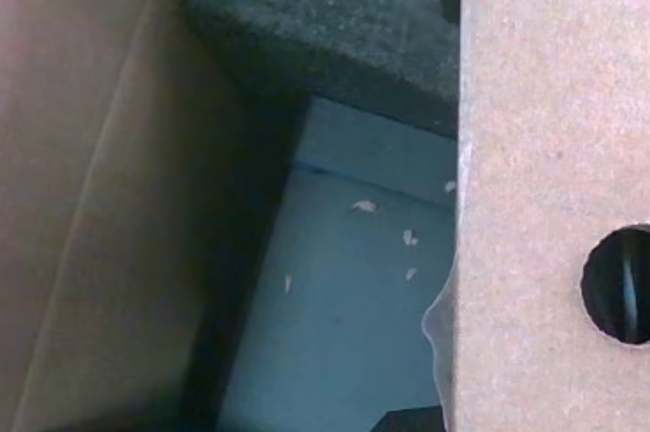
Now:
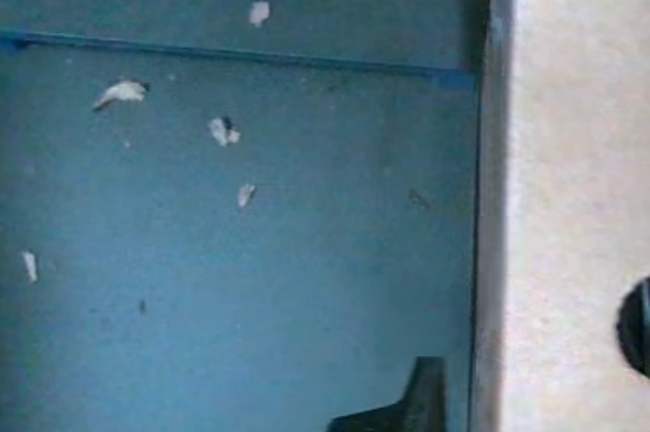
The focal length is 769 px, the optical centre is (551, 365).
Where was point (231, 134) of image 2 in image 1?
[413, 239]
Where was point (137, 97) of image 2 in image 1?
[370, 210]
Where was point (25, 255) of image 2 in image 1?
[286, 277]
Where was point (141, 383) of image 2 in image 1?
[323, 362]
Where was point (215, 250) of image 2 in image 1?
[385, 299]
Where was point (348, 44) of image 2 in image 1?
hidden
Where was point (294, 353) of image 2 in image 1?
[411, 367]
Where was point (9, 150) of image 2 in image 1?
[296, 222]
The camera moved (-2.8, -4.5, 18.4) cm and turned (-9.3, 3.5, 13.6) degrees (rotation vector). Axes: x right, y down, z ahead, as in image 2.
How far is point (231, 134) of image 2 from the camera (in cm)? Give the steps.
Same point in image 1: (413, 239)
Lens distortion: small
Without the rotation = (413, 239) rotated by (9.3, -3.5, -13.6) degrees = (316, 149)
Disparity in x = 316 − 231 = 85 px
Pixels from centre = 316 − 551 = -235 px
Depth = (focal length × move right − pixels from centre × move ahead) / disparity = (769 × (-2.8) − (-235) × 18.4) / 85 = (-2153.2 − (-4324)) / 85 = 2170.8 / 85 = 25.5 cm
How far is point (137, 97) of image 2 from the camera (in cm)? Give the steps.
Same point in image 1: (370, 210)
Lens distortion: small
Without the rotation = (370, 210) rotated by (9.3, -3.5, -13.6) degrees = (262, 128)
Disparity in x = 262 − 137 = 125 px
Pixels from centre = 262 − 551 = -289 px
Depth = (focal length × move right − pixels from centre × move ahead) / disparity = (769 × (-2.8) − (-289) × 18.4) / 125 = (-2153.2 − (-5317.6)) / 125 = 3164.4 / 125 = 25.3 cm
